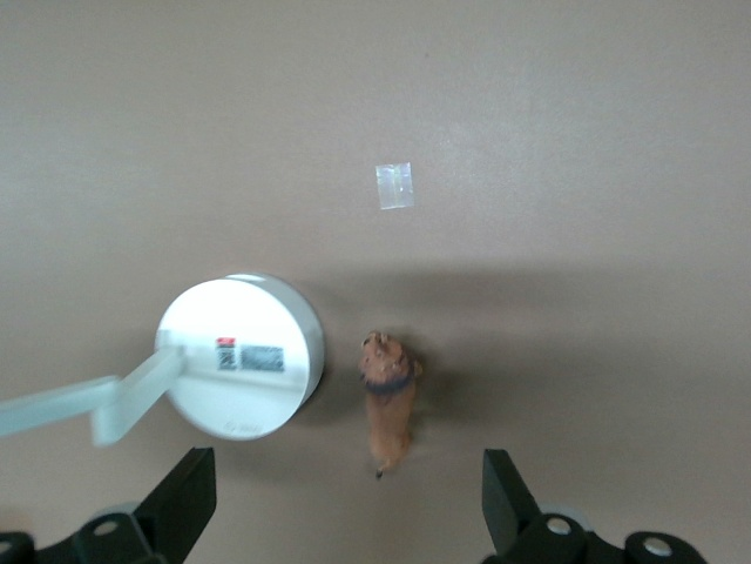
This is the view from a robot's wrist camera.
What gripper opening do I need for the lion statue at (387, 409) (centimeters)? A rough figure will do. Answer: The lion statue at (387, 409): about 3 cm.
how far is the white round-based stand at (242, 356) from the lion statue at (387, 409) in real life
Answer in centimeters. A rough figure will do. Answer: 12 cm or so.
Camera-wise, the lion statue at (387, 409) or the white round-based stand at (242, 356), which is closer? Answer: Pretty sure it's the lion statue.
